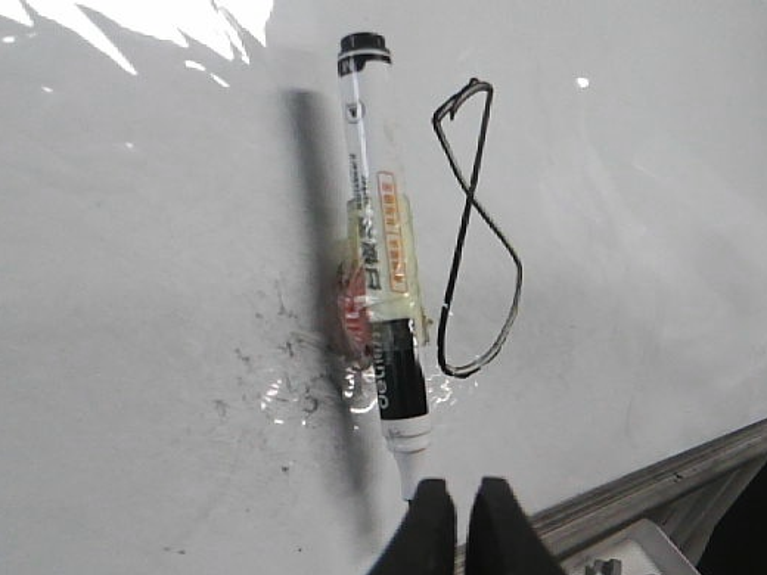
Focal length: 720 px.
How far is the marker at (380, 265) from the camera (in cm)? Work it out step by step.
Actual size ≈ 1.5 cm
Opposite edges: (362, 268), (415, 262)
Apparent size = √((415 - 362)² + (268 - 262)²) = 53 px
Depth = focal length × actual size / apparent size = 720 × 1.5 / 53 = 20.4 cm
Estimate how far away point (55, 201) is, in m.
0.165
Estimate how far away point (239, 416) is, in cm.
19.3
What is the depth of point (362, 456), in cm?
22.1
